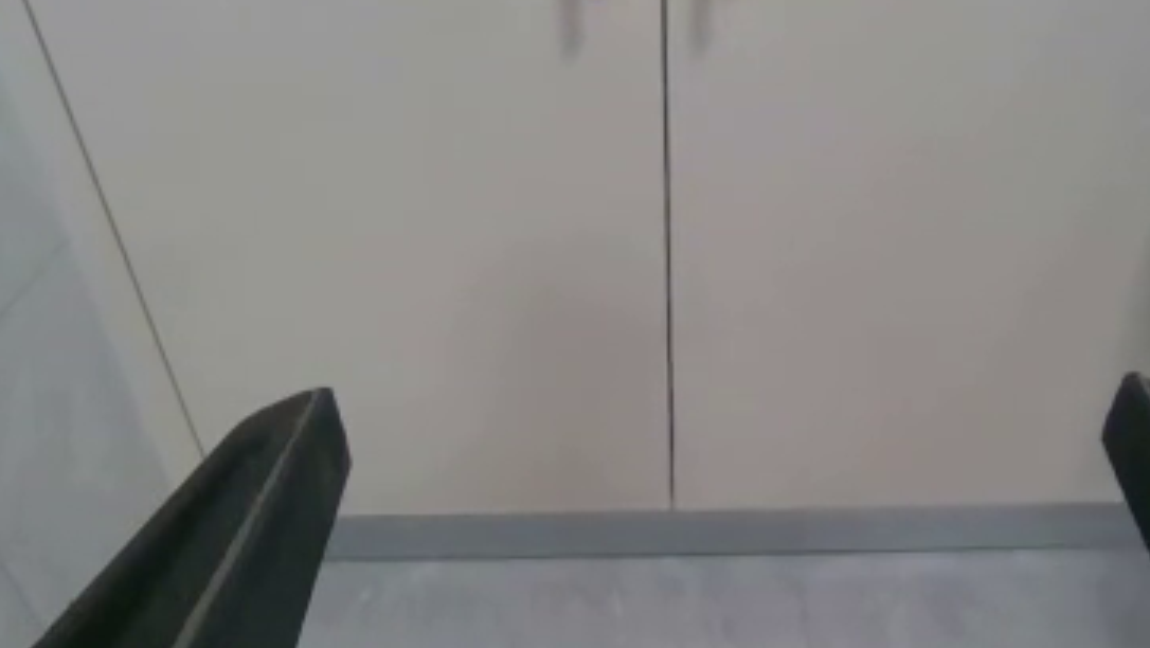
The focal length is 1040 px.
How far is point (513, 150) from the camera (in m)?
0.727
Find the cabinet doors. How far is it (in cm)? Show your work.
Position in the image: (646, 138)
Endpoints: (103, 198), (666, 190)
Size in pixels = √((666 - 103)² + (198 - 190)²) = 563 px
Actual size ≈ 40.6 cm
Depth = focal length × actual size / size in pixels = 1040 × 40.6 / 563 = 75.0 cm
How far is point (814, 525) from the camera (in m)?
1.040
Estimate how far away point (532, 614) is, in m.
1.012
